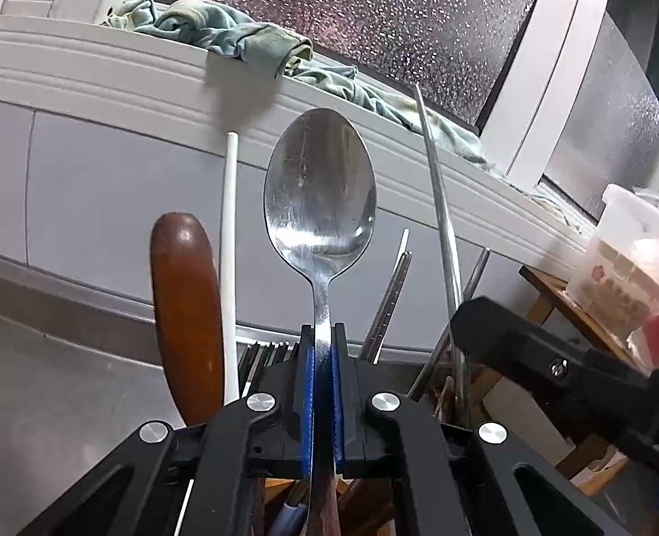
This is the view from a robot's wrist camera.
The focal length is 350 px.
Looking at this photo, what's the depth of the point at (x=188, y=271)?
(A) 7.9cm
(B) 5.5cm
A

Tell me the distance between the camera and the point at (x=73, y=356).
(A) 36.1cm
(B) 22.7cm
B

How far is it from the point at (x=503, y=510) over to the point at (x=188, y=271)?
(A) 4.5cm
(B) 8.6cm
B

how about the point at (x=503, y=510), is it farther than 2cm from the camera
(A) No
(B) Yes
B

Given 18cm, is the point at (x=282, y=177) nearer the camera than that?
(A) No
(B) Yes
B

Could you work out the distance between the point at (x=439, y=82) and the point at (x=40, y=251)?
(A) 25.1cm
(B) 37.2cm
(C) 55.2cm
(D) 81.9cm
B

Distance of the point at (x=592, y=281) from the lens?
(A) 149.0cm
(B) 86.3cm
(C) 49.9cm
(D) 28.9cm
D

